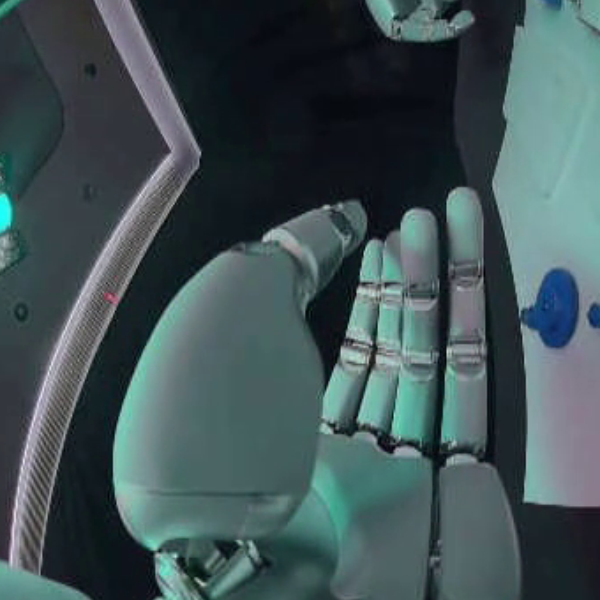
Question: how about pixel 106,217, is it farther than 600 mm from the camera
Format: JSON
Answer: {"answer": true}

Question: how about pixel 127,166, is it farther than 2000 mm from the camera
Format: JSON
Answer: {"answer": false}

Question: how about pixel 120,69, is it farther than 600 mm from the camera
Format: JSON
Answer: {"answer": true}

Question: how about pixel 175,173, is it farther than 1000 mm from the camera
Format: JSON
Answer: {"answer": true}

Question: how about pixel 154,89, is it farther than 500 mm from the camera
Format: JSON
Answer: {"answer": true}

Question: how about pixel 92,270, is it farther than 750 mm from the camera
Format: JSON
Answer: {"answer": true}

